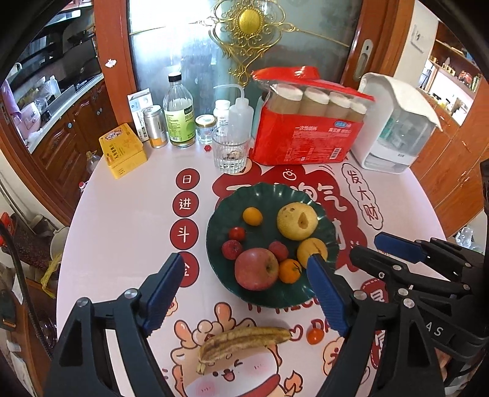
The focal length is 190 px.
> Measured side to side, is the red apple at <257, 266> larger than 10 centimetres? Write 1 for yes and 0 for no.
0
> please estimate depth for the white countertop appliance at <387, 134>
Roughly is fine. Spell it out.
Thirty-eight centimetres.
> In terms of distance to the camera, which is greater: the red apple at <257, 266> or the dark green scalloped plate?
The dark green scalloped plate.
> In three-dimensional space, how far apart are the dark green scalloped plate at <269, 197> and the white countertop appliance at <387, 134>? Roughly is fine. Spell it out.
Thirty-nine centimetres.
